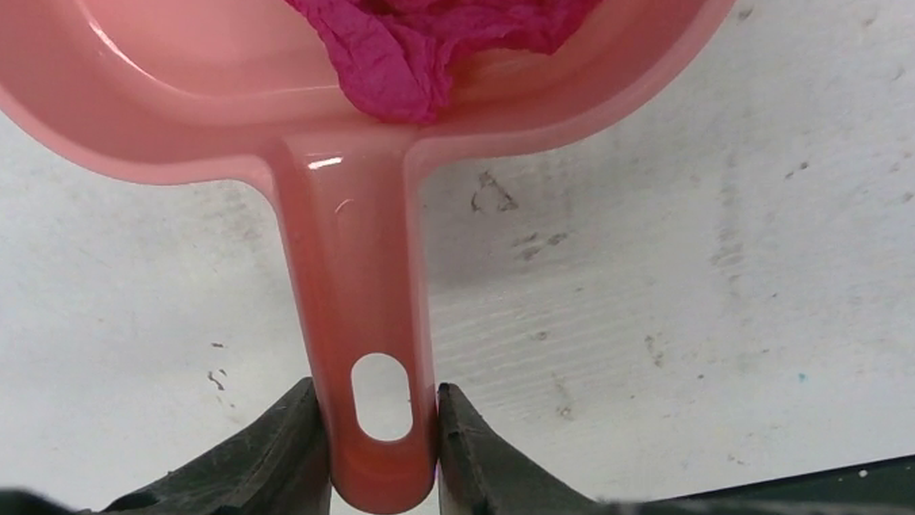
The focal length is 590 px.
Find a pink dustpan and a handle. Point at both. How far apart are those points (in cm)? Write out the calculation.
Pink dustpan: at (172, 87), depth ≈ 13.3 cm
Handle: at (348, 213), depth ≈ 10.6 cm
Offset across the image ≈ 5.5 cm
Depth offset = 13.3 − 10.6 = 2.7 cm
Total distance = √(offset across the image² + depth offset²) = √(5.5² + 2.7²) = 6.1 cm
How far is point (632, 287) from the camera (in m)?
0.182
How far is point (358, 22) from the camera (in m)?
0.100
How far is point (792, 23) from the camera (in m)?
0.140
